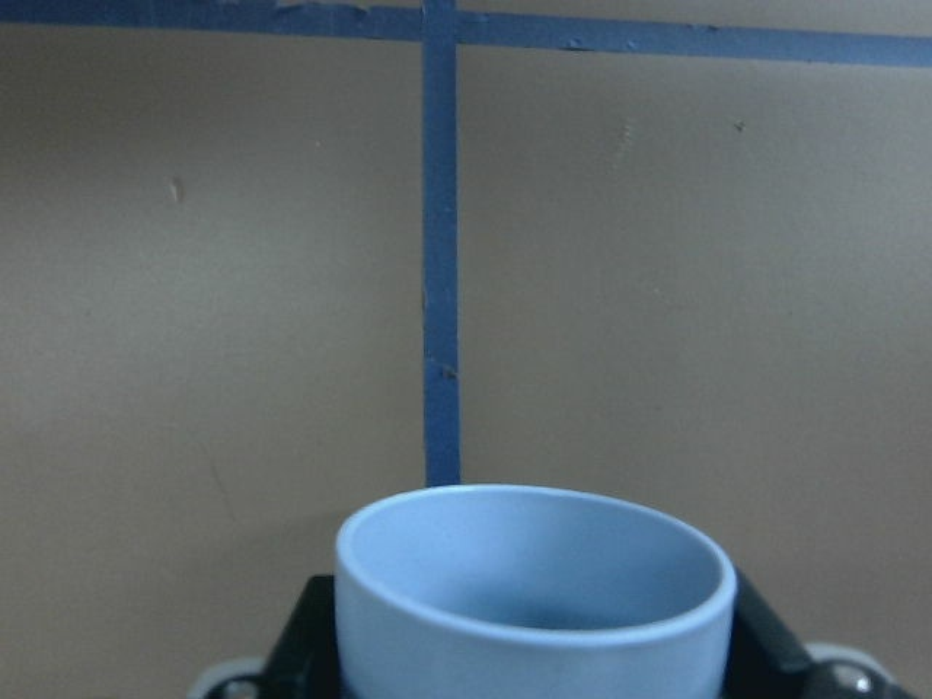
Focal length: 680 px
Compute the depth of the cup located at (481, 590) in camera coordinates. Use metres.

0.160

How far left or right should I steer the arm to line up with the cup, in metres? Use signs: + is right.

-0.009

